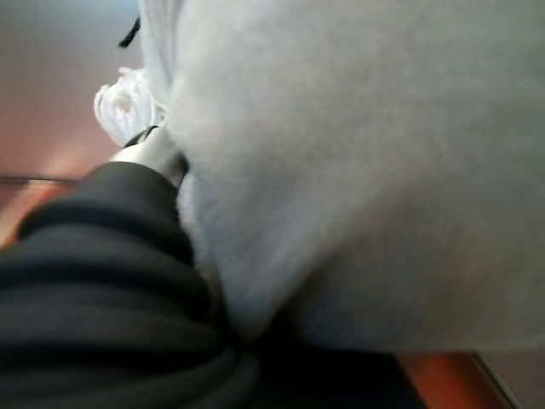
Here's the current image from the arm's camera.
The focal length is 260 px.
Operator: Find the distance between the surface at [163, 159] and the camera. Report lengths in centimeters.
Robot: 7.6 cm.
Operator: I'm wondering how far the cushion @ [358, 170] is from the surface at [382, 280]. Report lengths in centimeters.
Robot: 2.7 cm.
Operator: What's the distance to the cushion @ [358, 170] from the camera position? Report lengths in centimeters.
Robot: 6.0 cm.
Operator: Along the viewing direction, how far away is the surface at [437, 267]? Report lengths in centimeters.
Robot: 6.4 cm.
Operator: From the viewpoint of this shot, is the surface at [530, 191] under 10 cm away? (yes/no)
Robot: Yes.
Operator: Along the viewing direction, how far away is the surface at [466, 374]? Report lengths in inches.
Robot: 26.7 in.
